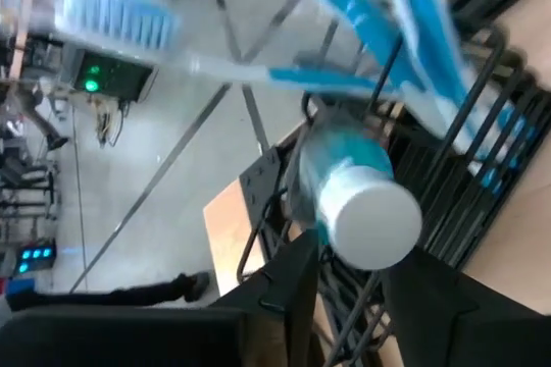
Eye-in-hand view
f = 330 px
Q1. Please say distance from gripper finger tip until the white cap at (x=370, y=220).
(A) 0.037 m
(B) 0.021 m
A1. (A) 0.037 m

